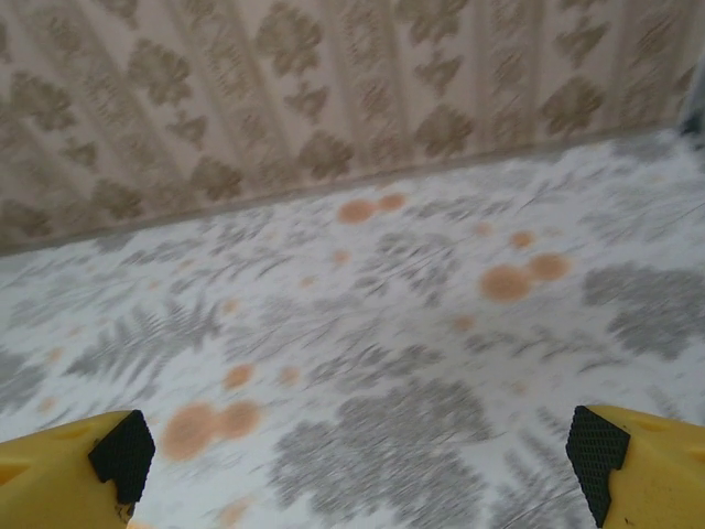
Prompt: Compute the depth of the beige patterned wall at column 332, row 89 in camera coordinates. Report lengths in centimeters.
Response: 45.9 cm or so.

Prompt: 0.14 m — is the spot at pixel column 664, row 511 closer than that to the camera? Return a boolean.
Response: true

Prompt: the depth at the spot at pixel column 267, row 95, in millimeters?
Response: The camera is 461 mm from the spot at pixel column 267, row 95.

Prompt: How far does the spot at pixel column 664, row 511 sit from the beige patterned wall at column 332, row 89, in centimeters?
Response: Looks like 45.7 cm.

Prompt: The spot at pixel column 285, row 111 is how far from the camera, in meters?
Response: Somewhere near 0.475 m.

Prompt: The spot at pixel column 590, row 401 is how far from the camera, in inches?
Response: It's 11.2 in away.

